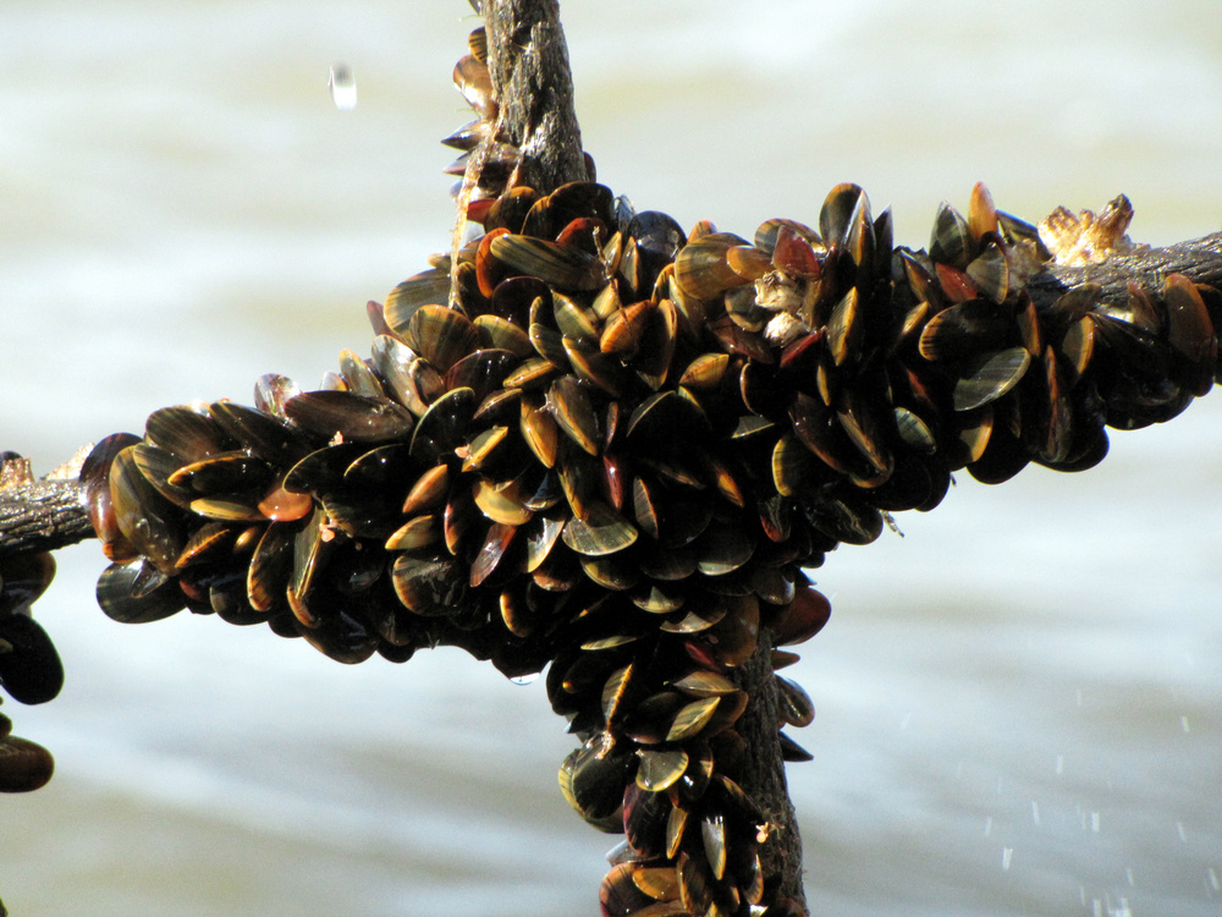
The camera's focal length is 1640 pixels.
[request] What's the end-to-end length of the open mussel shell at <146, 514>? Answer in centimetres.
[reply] 2.4
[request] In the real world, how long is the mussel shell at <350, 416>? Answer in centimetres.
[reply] 2.3
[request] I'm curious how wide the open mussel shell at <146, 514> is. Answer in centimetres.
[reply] 1.1
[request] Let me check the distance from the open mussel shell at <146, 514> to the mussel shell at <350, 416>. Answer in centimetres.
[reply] 4.5
